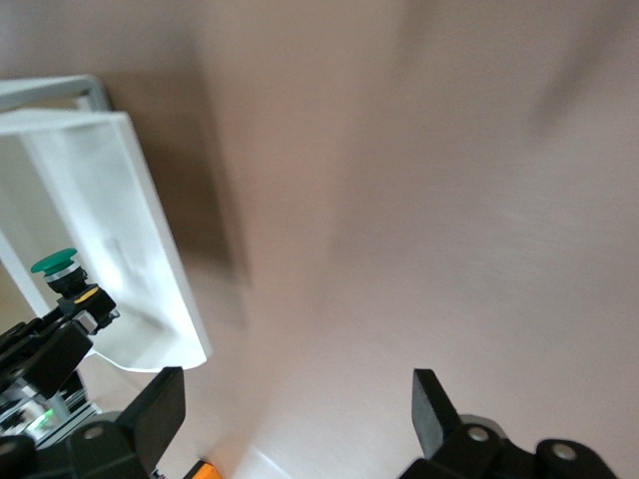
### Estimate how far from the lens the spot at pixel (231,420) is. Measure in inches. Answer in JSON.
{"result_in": 26.5}

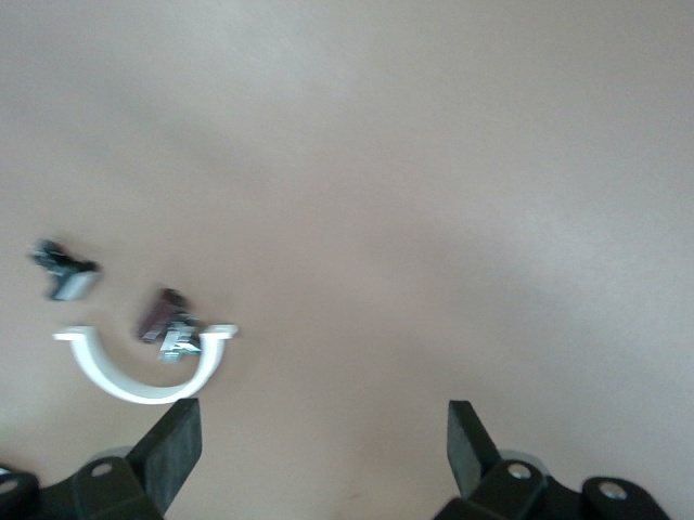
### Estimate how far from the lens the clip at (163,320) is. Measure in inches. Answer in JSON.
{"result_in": 17.9}

